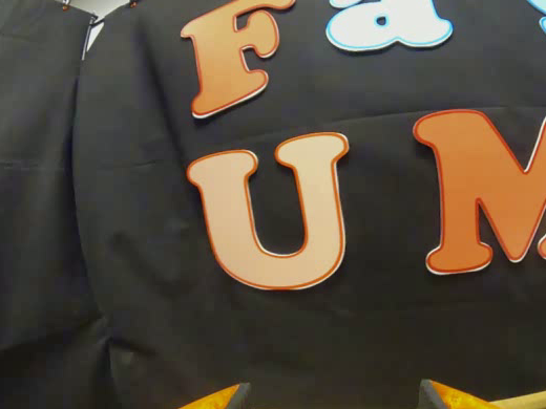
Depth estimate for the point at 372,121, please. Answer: Approximately 52.1 cm
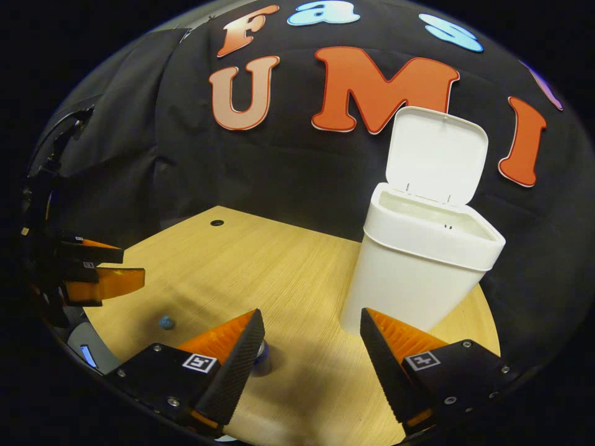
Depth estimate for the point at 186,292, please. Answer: Approximately 37.0 cm
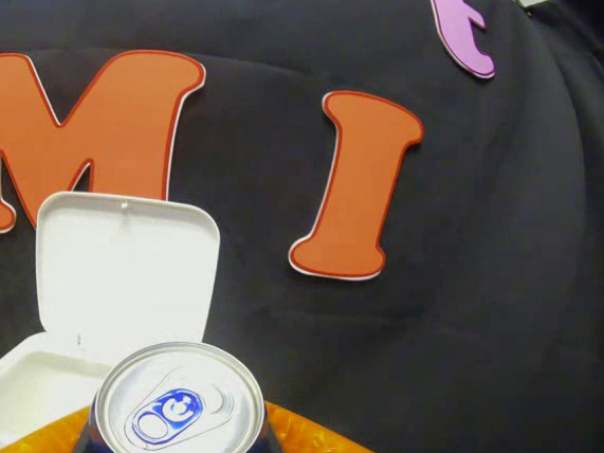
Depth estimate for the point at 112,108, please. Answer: Approximately 32.9 cm
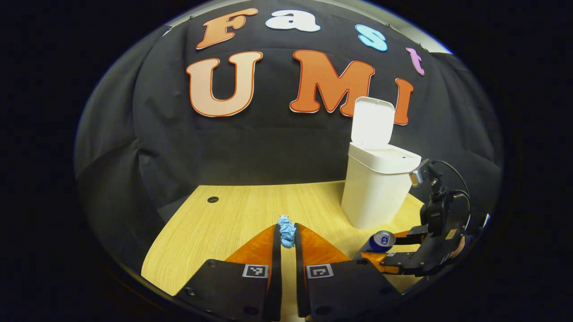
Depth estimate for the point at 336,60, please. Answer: Approximately 40.2 cm
